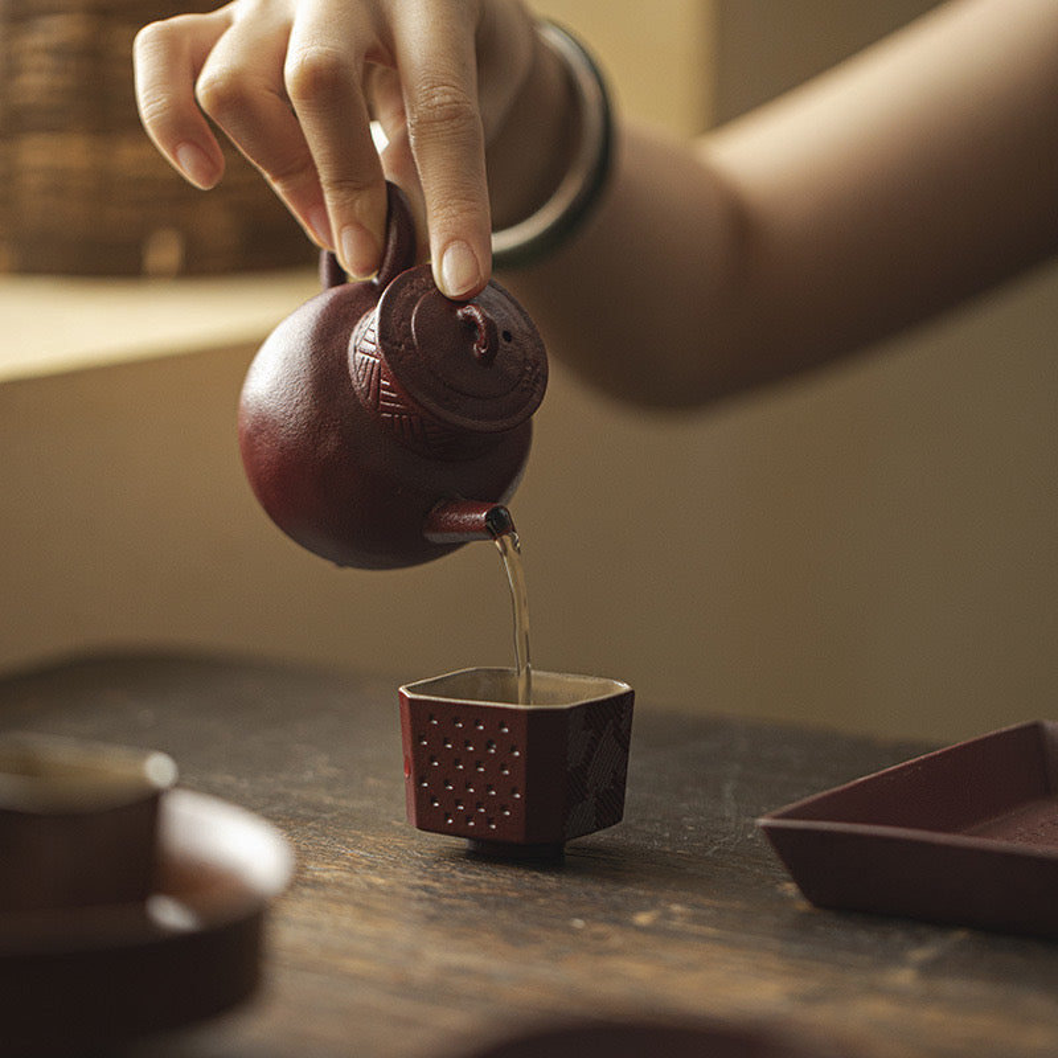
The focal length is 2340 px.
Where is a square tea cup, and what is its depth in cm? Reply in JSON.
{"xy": [516, 758], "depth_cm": 60.4}
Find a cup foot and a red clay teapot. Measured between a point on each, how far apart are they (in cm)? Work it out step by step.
Cup foot: pixel (517, 851), depth ~ 61.2 cm
Red clay teapot: pixel (390, 413), depth ~ 60.1 cm
Offset in the image plane ~ 11.8 cm
Depth offset = 61.2 - 60.1 = 1.1 cm
Straight-line distance = sqrt(offset in the image plane**2 + depth offset**2) = sqrt(11.8**2 + 1.1**2) = 11.9 cm
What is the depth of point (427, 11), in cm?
66.6
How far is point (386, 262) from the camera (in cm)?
63.5
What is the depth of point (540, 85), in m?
0.84
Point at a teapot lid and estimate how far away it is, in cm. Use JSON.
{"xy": [462, 353], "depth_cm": 60.3}
